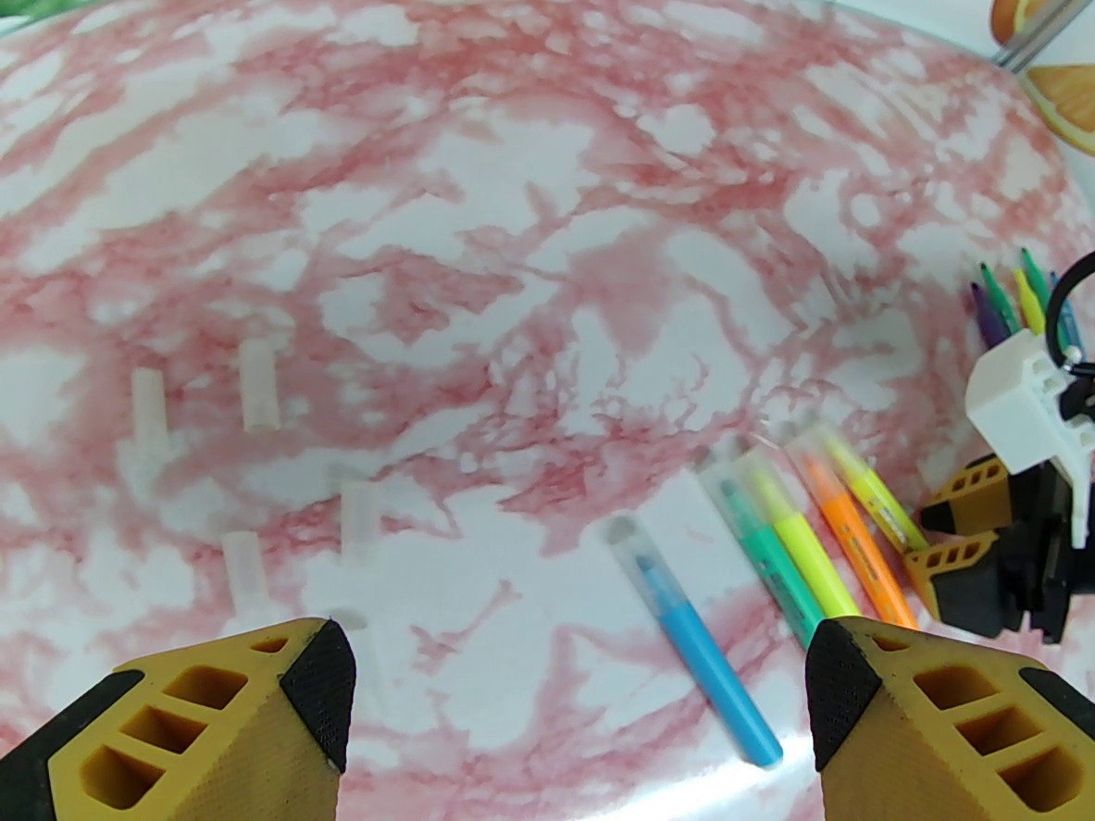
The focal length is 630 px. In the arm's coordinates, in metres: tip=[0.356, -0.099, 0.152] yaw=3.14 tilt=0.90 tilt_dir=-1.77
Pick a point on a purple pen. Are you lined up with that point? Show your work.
Purple pen: at (989, 318)
Going straight down, the gripper lands at: (455, 616)
Offset right in the image ≈ 0.348 m
Offset up in the image ≈ 0.164 m
Image right, in the arm's axes = (cos(yaw), sin(yaw)) = (cos(3.14), sin(3.14)) = (-1.000, 0.002)
Image up, in the arm's axes = (-sin(yaw), cos(yaw)) = (-0.002, -1.000)
Move = offset right × image right + offset up × image up = 0.348 × (-1.000, 0.002) + 0.164 × (-0.002, -1.000) = (-0.348, -0.163) m
Goal = tip + move = (0.356, -0.099) + (-0.348, -0.163) = (0.008, -0.262) m
Distance to move = √((-0.348)² + (-0.163)²) = 0.384 m
Lined up (within 0.02 m)? 0.384 ≥ 0.02, so no
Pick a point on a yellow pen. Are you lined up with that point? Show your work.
Yellow pen: at (759, 477)
Going straight down, the gripper lands at: (455, 616)
Offset right in the image ≈ 0.133 m
Offset up in the image ≈ 0.058 m
Image right, in the arm's axes = (cos(yaw), sin(yaw)) = (cos(3.14), sin(3.14)) = (-1.000, 0.002)
Image up, in the arm's axes = (-sin(yaw), cos(yaw)) = (-0.002, -1.000)
Move = offset right × image right + offset up × image up = 0.133 × (-1.000, 0.002) + 0.058 × (-0.002, -1.000) = (-0.133, -0.058) m
Goal = tip + move = (0.356, -0.099) + (-0.133, -0.058) = (0.223, -0.157) m
Distance to move = √((-0.133)² + (-0.058)²) = 0.145 m
Lined up (within 0.02 m)? 0.145 ≥ 0.02, so no
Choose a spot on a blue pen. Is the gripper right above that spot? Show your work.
Blue pen: at (643, 565)
Going straight down, the gripper lands at: (455, 616)
Offset right in the image ≈ 0.076 m
Offset up in the image ≈ 0.021 m
Image right, in the arm's axes = (cos(yaw), sin(yaw)) = (cos(3.14), sin(3.14)) = (-1.000, 0.002)
Image up, in the arm's axes = (-sin(yaw), cos(yaw)) = (-0.002, -1.000)
Move = offset right × image right + offset up × image up = 0.076 × (-1.000, 0.002) + 0.021 × (-0.002, -1.000) = (-0.076, -0.021) m
Goal = tip + move = (0.356, -0.099) + (-0.076, -0.021) = (0.280, -0.120) m
Distance to move = √((-0.076)² + (-0.021)²) = 0.079 m
Lined up (within 0.02 m)? 0.079 ≥ 0.02, so no
